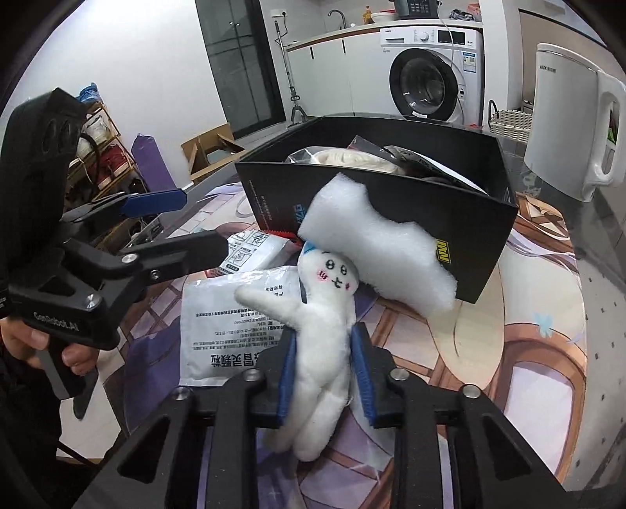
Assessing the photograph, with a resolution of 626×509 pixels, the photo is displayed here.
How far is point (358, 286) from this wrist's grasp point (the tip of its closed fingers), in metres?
0.043

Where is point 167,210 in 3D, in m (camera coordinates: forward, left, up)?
(0.167, 0.134, 0.052)

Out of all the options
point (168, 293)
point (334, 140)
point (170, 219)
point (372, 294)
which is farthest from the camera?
point (170, 219)

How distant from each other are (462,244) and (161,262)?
0.467ft

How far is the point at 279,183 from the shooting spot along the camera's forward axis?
146 mm

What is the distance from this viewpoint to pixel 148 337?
15.2 centimetres

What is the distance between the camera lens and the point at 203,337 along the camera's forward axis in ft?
0.436

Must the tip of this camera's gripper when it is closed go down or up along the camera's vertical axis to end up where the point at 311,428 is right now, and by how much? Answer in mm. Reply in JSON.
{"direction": "down", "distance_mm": 32}

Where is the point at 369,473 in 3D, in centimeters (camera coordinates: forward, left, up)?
(8.1, -2.1, -9.5)

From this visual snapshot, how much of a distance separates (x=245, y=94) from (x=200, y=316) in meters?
2.379

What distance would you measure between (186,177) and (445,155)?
1.552 metres

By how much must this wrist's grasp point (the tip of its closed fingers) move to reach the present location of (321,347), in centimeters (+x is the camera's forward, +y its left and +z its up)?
(-2.5, 0.3, 0.2)

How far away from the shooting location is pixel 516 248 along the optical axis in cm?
15.3

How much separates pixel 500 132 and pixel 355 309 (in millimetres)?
1019

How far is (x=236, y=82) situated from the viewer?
1561 millimetres

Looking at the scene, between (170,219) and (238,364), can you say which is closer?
(238,364)

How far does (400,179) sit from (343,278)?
0.200 feet

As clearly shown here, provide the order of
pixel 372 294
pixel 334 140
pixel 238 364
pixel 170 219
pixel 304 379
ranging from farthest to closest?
pixel 170 219
pixel 334 140
pixel 372 294
pixel 238 364
pixel 304 379

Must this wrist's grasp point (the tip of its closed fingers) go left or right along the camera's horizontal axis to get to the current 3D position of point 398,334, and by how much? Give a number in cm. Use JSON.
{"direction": "right", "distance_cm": 4.1}

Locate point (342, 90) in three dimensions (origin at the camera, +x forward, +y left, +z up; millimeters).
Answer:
(1494, -143, 1427)

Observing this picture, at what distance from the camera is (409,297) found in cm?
12.2

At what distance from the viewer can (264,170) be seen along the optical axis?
14.4 centimetres

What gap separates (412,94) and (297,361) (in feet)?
5.019

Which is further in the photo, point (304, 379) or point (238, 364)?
point (238, 364)

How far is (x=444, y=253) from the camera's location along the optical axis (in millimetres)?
119

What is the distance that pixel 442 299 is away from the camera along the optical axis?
114 millimetres
